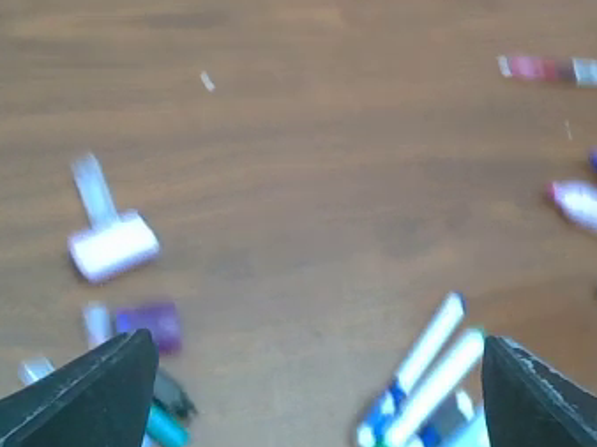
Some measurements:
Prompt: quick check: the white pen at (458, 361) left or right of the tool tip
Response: right

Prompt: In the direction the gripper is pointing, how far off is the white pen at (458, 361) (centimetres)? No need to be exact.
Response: 13 cm

